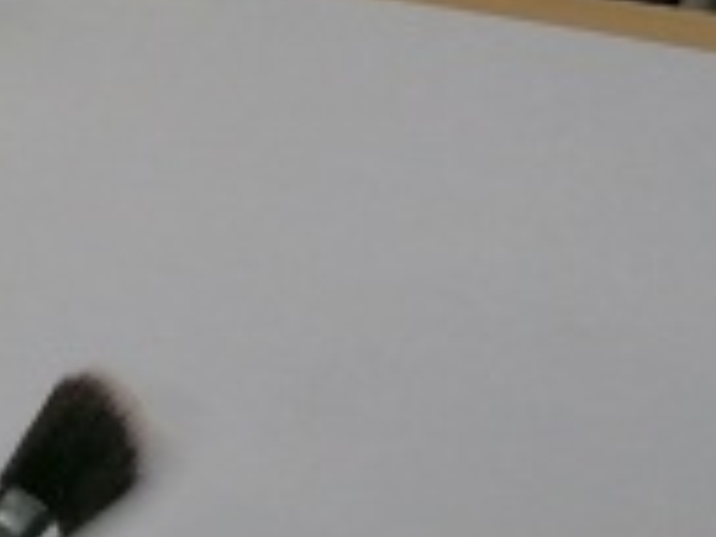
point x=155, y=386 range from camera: 9.9 in
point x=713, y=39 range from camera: 18.9 in
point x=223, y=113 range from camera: 14.5 in
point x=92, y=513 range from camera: 8.4 in
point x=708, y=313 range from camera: 11.6 in
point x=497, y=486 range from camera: 9.3 in
